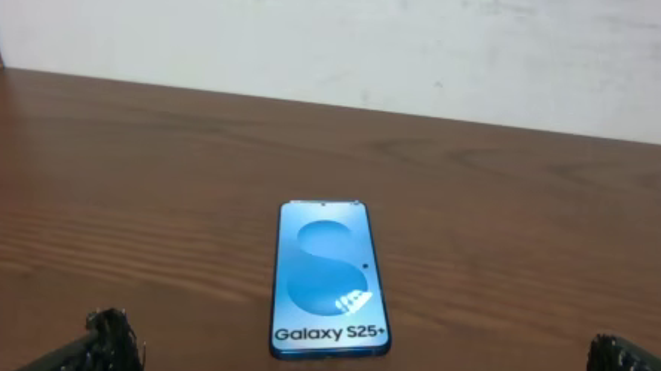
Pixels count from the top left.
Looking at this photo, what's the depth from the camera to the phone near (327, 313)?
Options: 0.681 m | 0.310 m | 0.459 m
0.310 m
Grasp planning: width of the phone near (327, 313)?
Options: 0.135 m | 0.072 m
0.072 m
